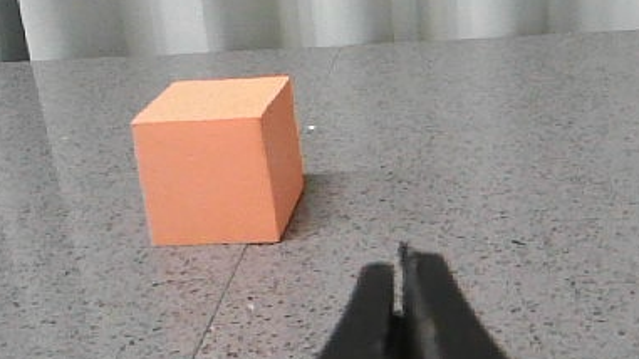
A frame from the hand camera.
(1) Determine if the end effector, advanced 0.5 m along its pointing direction, would still be short of the orange cube.
A. Yes B. No
Solution: B
(2) How far left or right should I steer the arm to line up with the orange cube?
A. 0.081 m to the right B. 0.081 m to the left
Solution: B
